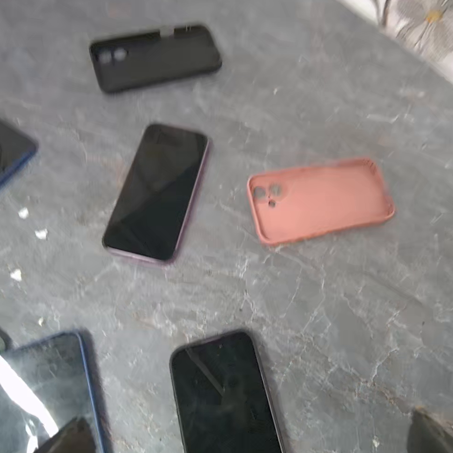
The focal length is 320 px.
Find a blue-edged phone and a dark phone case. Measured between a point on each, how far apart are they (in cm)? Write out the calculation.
Blue-edged phone: at (41, 378), depth ≈ 25.1 cm
Dark phone case: at (175, 54), depth ≈ 39.4 cm
Offset across the image ≈ 33.5 cm
Depth offset = 39.4 − 25.1 = 14.3 cm
Total distance = √(offset across the image² + depth offset²) = √(33.5² + 14.3²) = 36.4 cm
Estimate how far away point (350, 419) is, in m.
0.265
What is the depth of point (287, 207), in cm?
33.0
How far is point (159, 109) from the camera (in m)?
0.367
